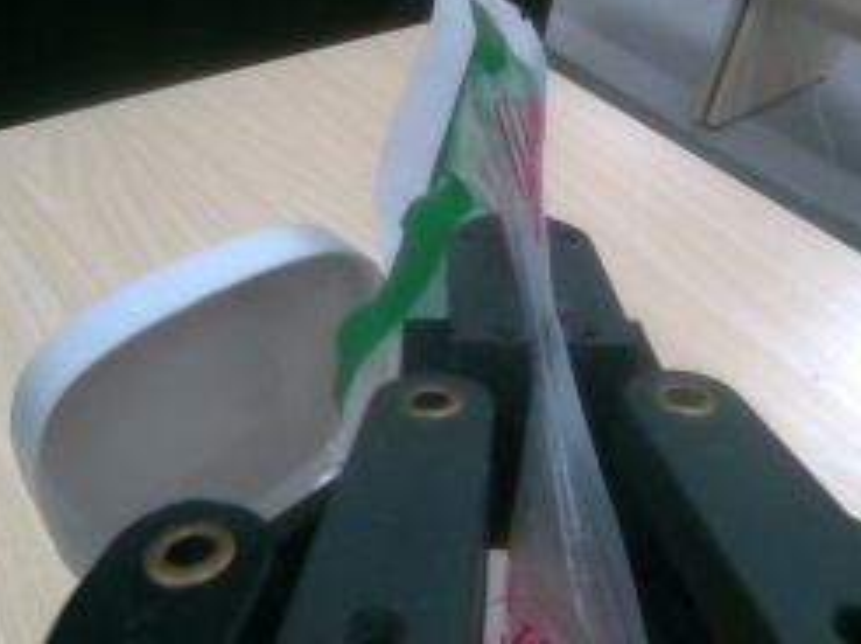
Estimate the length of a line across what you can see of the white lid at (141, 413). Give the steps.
Real size ≈ 6.3 cm
Opposite edges: (19, 454), (335, 349)
Size in the image = √((335 - 19)² + (454 - 349)²) = 333 px
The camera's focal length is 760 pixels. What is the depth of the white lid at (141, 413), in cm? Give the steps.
Distance = focal length · real size / size in the image = 760 · 6.3 / 333 = 14.4 cm
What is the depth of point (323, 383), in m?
0.169
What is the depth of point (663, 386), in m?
0.073
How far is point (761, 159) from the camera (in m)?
1.696
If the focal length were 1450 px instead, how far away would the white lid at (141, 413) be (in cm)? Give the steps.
Distance = focal length · real size / size in the image = 1450 · 6.3 / 333 = 27.4 cm
